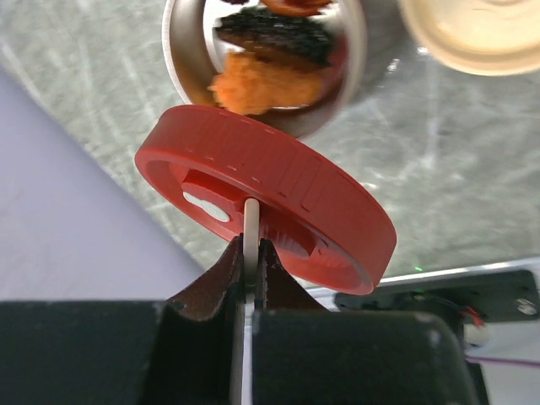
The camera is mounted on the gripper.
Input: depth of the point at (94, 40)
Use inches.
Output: Looks like 11 inches.
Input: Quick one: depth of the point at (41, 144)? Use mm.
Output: 347 millimetres.
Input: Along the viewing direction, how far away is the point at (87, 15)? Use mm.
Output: It's 255 millimetres away.
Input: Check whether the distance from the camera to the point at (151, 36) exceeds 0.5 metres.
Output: no
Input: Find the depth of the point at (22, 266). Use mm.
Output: Its depth is about 319 millimetres.
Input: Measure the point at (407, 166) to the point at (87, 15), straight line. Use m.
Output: About 0.28 metres apart.
